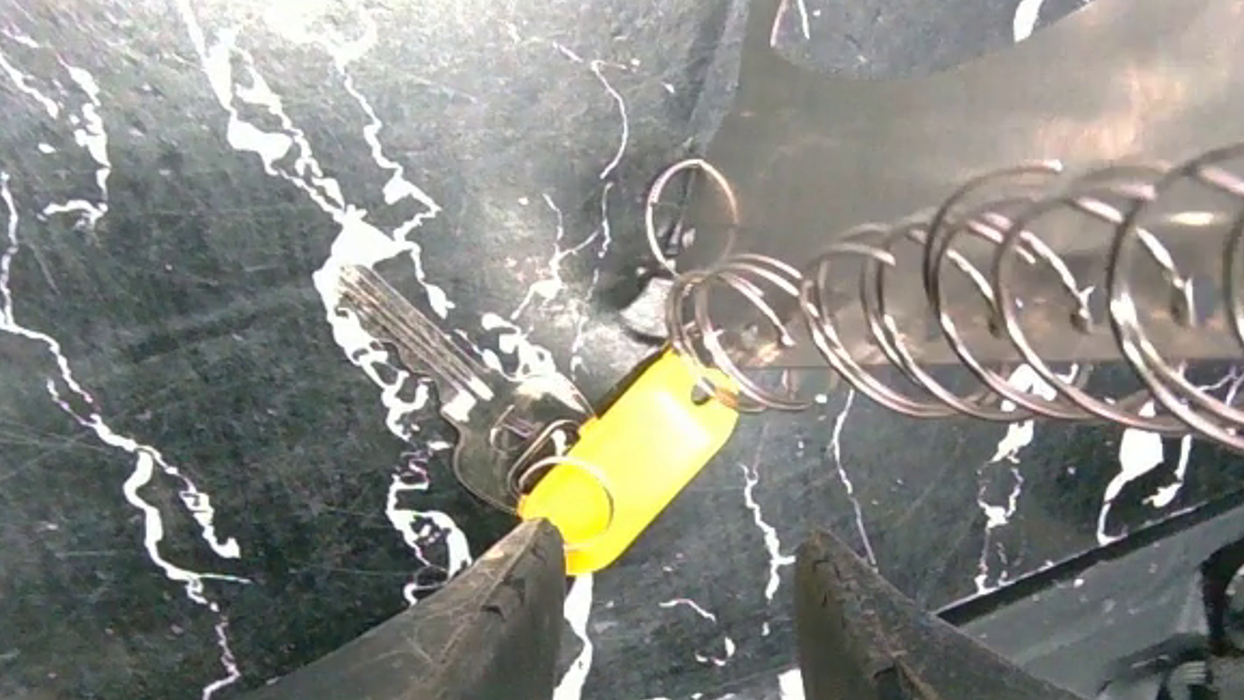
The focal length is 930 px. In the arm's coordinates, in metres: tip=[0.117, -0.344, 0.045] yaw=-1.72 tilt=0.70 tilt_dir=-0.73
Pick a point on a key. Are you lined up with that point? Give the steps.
Key: pixel (519, 416)
Spot straight below the gripper: (637, 511)
Error right in the picture ≈ -0.017 m
Error up in the picture ≈ 0.016 m
Picture right, in the arm's axes = (cos(yaw), sin(yaw)) = (cos(-1.72), sin(-1.72)) = (-0.149, -0.989)
Picture up, in the arm's axes = (-sin(yaw), cos(yaw)) = (0.989, -0.149)
Move = error right × picture right + error up × picture up = -0.017 × (-0.149, -0.989) + 0.016 × (0.989, -0.149) = (0.018, 0.014) m
Target = tip + move = (0.117, -0.344) + (0.018, 0.014) = (0.135, -0.330) m
Distance to move = √(0.018² + 0.014²) = 0.023 m
Lined up (within 0.02 m)? 0.023 ≥ 0.02, so no
